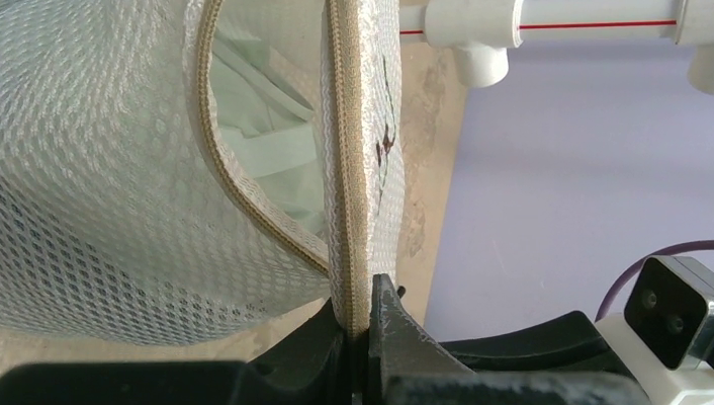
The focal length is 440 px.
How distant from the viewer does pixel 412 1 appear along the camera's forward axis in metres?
0.53

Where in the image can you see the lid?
(380,65)

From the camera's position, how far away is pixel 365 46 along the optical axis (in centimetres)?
9.5

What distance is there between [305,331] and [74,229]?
0.289 ft

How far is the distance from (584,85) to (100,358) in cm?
73.4

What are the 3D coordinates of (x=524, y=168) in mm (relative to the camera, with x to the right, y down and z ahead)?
(280, -57, 706)

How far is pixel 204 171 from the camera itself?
129 mm

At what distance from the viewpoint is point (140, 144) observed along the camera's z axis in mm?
129

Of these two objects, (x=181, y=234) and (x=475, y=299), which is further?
(x=475, y=299)

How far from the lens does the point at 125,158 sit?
13.0cm

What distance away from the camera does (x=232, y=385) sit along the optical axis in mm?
33

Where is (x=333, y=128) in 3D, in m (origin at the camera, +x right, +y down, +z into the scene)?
(-0.005, -0.016, 0.095)

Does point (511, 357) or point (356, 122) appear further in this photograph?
point (511, 357)

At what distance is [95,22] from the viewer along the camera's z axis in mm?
132

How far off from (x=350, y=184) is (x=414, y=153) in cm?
49.9

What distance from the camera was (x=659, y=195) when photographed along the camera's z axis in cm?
60.5

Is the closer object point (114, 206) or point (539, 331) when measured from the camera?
point (114, 206)

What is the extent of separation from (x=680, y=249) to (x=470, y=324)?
0.33 meters
